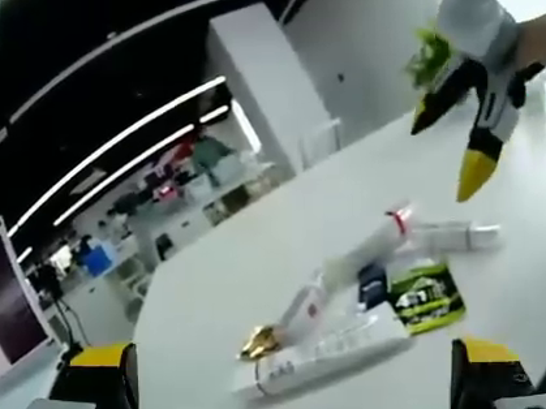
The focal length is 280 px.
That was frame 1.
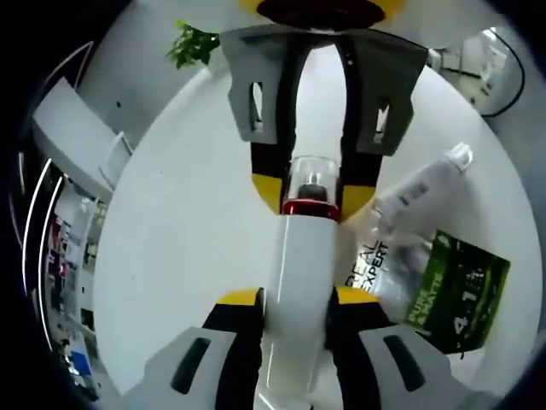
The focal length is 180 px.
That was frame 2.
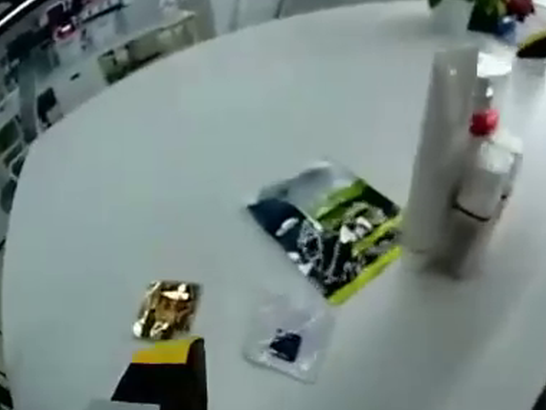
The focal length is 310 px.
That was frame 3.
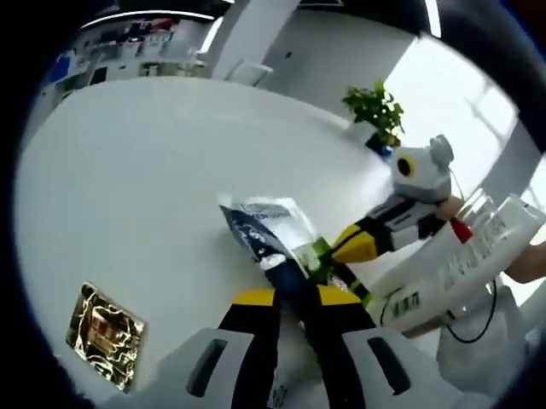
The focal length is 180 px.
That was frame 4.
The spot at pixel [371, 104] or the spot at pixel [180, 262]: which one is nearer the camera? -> The spot at pixel [180, 262].
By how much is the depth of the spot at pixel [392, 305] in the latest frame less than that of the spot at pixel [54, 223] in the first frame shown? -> 152.6in.
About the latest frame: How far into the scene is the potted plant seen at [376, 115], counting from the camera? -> 28.2in.
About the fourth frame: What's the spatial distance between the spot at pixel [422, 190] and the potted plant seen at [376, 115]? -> 29.3in.
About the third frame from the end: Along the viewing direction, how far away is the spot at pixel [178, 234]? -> 8.1in.
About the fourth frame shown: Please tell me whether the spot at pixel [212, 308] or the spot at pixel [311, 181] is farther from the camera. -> The spot at pixel [311, 181].
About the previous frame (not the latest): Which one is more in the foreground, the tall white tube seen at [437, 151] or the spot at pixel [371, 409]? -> The tall white tube seen at [437, 151].
